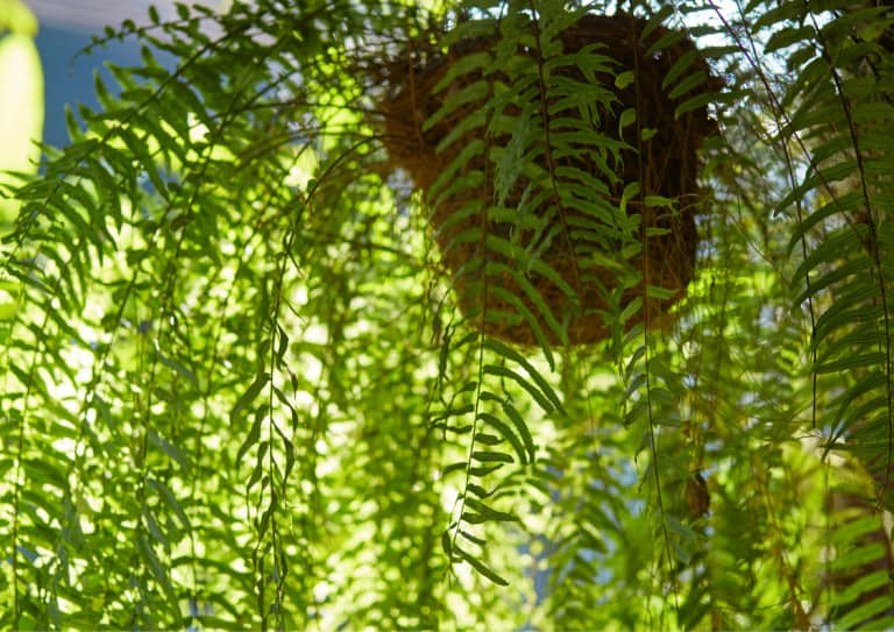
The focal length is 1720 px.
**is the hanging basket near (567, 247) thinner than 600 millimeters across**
yes

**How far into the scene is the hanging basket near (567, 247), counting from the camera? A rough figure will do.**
145 centimeters

